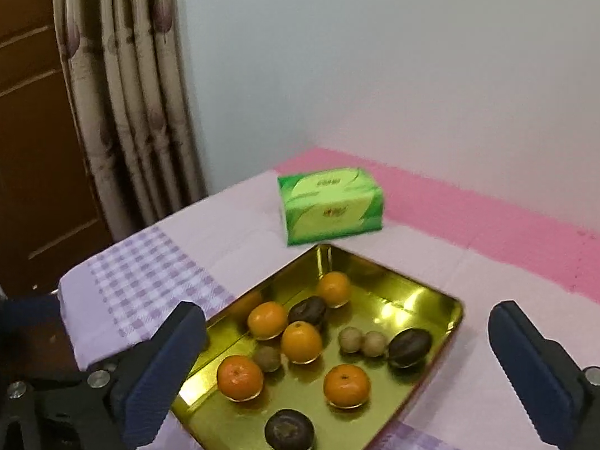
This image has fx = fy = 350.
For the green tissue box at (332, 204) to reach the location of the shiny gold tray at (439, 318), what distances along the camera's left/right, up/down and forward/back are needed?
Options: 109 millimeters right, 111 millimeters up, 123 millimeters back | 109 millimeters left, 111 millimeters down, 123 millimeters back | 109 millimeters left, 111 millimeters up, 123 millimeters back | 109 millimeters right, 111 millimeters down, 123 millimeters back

109 millimeters right, 111 millimeters down, 123 millimeters back

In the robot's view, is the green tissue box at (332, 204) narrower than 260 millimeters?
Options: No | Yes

Yes

